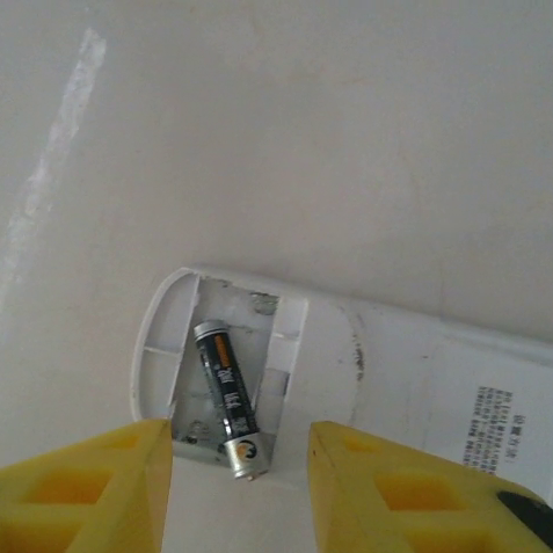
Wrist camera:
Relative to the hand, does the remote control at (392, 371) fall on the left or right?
right
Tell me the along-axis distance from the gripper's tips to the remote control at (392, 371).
0.030 m
